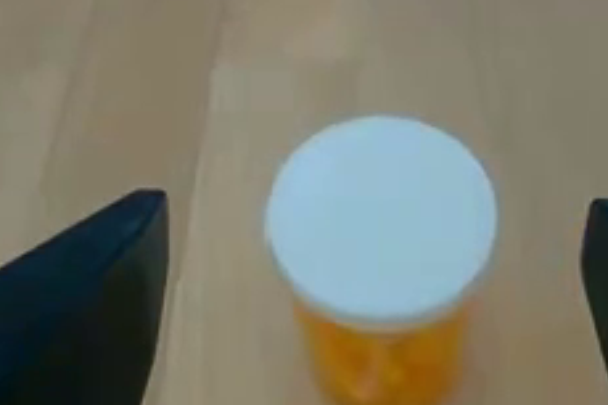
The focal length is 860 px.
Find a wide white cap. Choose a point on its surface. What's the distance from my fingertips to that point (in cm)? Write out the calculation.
Where the fingertips would meet: at (380, 237), depth ≈ 11.0 cm
Wide white cap: at (384, 210), depth ≈ 16.9 cm
Ahead = object depth - fingertip depth = 16.9 - 11.0 = 5.9 cm
Right of the fingertips ≈ 0.6 cm
Down from the fingertips ≈ 0.5 cm
Distance = sqrt(ahead^2 + right^2 + down^2) = sqrt(5.9^2 + 0.6^2 + 0.5^2) = 6.0 cm
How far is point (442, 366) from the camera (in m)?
0.193
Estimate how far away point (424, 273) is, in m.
0.160
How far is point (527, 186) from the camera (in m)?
0.246
